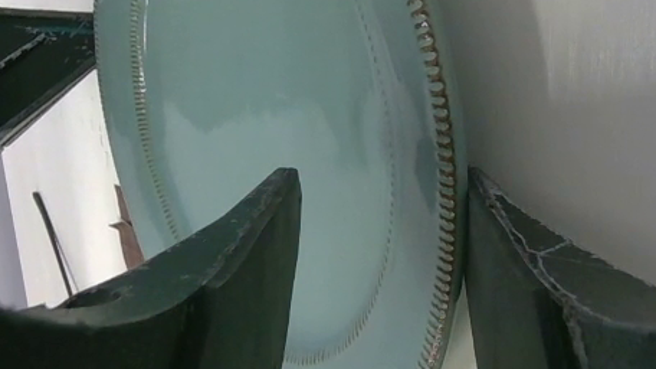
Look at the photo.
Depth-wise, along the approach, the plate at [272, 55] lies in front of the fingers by 54mm.
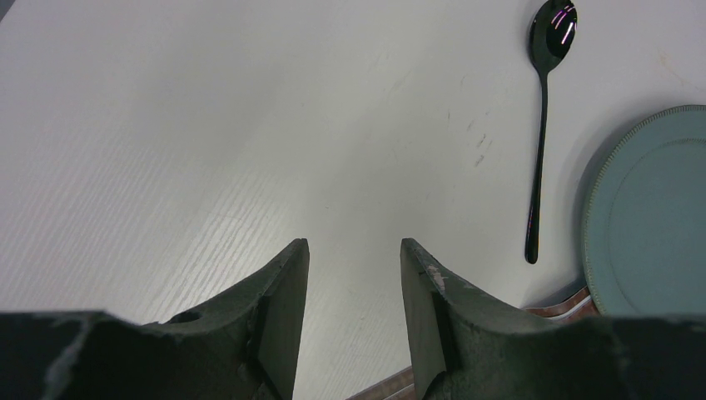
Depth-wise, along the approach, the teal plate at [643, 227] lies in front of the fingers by 92mm.
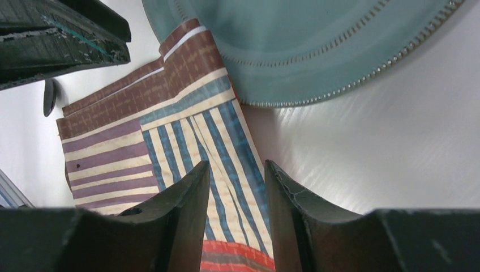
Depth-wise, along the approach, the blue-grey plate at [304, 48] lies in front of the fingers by 56mm.
